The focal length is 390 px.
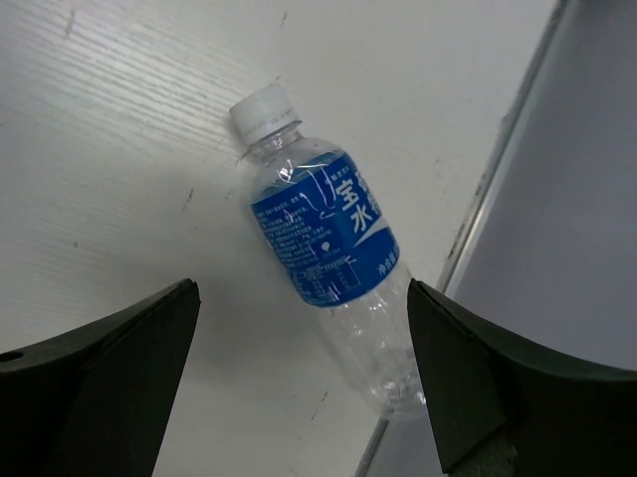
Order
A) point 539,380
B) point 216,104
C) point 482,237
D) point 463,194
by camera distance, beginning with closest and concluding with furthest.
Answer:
1. point 539,380
2. point 216,104
3. point 463,194
4. point 482,237

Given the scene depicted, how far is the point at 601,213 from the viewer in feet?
0.863

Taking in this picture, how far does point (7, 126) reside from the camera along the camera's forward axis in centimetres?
19.7

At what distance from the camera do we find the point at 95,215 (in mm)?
218

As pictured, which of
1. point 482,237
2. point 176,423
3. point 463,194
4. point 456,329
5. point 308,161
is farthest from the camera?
point 482,237

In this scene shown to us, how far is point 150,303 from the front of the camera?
0.112 meters

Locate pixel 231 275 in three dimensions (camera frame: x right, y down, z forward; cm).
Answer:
(-5.6, 2.0, 25.0)

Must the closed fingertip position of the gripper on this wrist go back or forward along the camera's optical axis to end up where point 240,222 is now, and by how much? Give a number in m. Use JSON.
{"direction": "forward", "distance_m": 0.096}

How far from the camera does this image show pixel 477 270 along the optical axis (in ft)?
1.116

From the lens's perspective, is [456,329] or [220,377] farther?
[220,377]

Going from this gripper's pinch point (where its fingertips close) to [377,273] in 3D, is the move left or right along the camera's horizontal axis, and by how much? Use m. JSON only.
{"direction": "right", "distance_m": 0.038}

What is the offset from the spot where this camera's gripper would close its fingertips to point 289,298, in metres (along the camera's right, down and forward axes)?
(-0.014, 0.020, 0.117)

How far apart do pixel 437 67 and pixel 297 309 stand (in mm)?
194

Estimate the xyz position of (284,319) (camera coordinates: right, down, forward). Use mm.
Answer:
(-24, 52, 268)

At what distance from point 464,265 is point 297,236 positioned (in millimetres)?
189

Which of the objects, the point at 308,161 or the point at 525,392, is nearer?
the point at 525,392

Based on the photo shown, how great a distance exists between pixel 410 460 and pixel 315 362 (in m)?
0.147

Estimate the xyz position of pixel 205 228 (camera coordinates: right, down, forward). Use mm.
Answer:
(-69, -10, 239)

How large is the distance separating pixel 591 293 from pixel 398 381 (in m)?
0.152

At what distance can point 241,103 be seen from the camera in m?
0.231

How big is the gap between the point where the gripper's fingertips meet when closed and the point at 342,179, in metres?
0.072

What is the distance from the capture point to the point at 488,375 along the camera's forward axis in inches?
3.11

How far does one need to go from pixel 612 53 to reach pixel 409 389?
30.6 cm

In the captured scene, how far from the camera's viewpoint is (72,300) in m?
0.223

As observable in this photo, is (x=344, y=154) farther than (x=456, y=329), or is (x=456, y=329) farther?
(x=344, y=154)

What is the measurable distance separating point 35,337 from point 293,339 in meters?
0.154

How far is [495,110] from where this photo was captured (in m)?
0.290
